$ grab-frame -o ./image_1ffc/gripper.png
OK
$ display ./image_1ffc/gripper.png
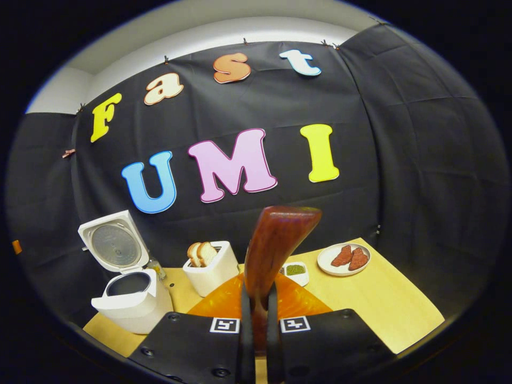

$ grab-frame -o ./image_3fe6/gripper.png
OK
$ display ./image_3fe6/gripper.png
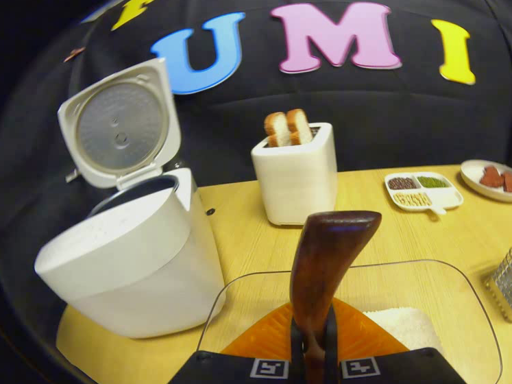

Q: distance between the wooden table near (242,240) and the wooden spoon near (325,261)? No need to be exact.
roughly 0.33 metres
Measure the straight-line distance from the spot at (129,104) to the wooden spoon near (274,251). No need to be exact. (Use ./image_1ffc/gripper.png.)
roughly 1.14 metres
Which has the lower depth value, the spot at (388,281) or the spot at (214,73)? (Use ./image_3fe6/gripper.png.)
the spot at (388,281)
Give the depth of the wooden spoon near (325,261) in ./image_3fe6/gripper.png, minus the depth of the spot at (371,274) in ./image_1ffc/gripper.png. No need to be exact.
-0.31 metres
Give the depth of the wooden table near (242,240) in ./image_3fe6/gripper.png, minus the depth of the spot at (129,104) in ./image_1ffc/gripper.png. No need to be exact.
-0.27 metres
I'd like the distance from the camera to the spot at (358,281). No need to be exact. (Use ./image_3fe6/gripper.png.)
roughly 0.24 metres
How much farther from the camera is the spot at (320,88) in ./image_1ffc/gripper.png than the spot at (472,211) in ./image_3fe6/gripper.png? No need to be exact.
0.41 metres
